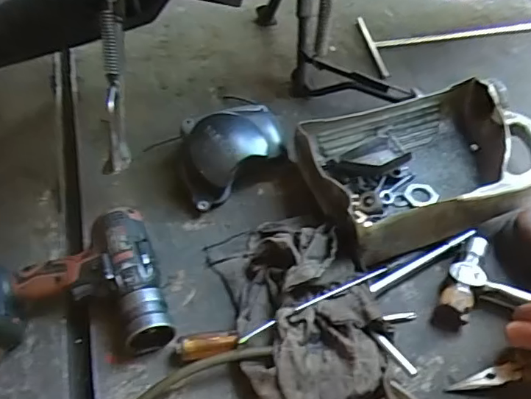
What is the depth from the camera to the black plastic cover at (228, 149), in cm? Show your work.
Edges: (180, 170), (283, 142)
True span across the line of sight ~ 14.6 cm
Span in pixels = sqrt((283 - 180)**2 + (170 - 142)**2) = 107 px
Focal length ~ 500 px
Depth = focal length * true span / span in pixels = 500 * 14.6 / 107 = 68.2 cm
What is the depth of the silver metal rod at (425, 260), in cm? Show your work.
Edges: (370, 291), (473, 230)
True span across the line of sight ~ 13.9 cm
Span in pixels = sqrt((473 - 370)**2 + (291 - 230)**2) = 120 px
Depth = focal length * true span / span in pixels = 500 * 13.9 / 120 = 57.9 cm
